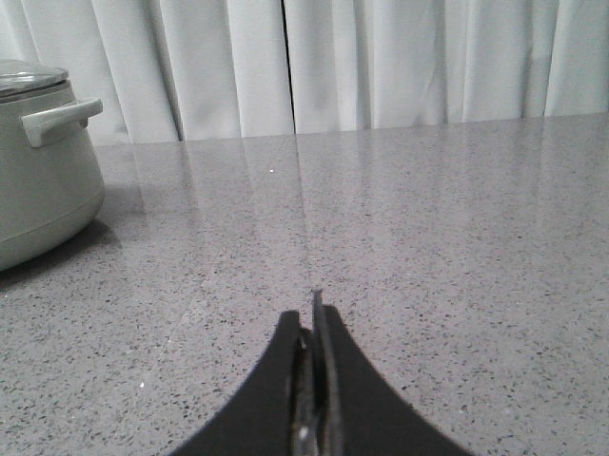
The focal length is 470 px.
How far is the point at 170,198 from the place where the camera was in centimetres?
53.1

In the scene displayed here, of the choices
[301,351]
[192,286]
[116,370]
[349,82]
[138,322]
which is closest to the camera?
[301,351]

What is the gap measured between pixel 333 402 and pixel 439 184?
44.4 cm

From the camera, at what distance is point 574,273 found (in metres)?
0.312

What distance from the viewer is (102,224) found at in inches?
18.53

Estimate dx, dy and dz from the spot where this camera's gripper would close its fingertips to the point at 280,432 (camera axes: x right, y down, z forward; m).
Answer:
(-0.006, -0.002, -0.051)

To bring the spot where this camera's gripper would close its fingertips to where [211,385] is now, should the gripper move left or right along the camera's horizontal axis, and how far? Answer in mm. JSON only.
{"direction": "left", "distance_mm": 50}

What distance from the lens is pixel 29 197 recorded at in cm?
36.4

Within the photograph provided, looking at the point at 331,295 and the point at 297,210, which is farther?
the point at 297,210

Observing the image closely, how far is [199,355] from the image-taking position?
268mm

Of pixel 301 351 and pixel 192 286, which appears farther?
pixel 192 286

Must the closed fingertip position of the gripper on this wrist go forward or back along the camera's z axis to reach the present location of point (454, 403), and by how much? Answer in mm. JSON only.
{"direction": "forward", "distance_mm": 103}

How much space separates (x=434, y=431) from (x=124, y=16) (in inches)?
31.00

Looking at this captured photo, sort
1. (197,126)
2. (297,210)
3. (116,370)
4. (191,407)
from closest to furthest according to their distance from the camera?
(191,407) → (116,370) → (297,210) → (197,126)

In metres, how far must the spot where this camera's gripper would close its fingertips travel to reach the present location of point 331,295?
0.199

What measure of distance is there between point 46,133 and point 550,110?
688 millimetres

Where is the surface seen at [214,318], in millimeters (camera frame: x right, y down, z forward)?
(-56, 65, 301)

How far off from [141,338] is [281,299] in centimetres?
9.0

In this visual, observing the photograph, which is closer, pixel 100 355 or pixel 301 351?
pixel 301 351

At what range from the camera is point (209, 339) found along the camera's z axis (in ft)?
0.923

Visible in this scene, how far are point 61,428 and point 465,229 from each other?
0.312 metres

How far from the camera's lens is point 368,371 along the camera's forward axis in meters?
0.083

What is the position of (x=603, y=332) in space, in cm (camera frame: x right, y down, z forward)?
(16.3, 6.2, 25.5)

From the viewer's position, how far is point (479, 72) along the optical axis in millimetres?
710

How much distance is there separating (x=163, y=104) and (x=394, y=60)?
379mm

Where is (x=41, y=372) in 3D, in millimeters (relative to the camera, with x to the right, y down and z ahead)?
(-147, 88, 267)

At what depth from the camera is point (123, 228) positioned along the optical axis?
45.8 cm
